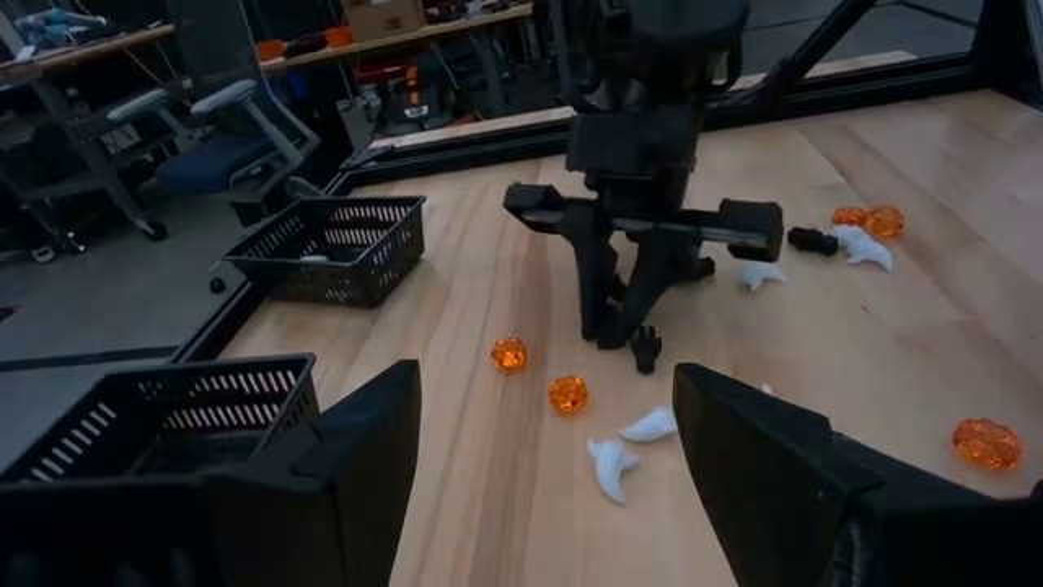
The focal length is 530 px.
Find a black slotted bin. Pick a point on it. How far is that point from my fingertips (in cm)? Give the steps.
Where the fingertips would meet: at (573, 390), depth ~ 11.0 cm
Black slotted bin: at (323, 219), depth ~ 53.0 cm
Forward = object depth - fingertip depth = 53.0 - 11.0 = 42.0 cm
Right of the fingertips ~ -21.3 cm
Down from the fingertips ~ -9.8 cm
Straight-line distance = sqrt(forward**2 + right**2 + down**2) = sqrt(42.0**2 + (-21.3)**2 + (-9.8)**2) = 48.1 cm
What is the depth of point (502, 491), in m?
0.271
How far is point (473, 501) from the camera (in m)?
0.270
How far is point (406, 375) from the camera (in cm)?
9.4
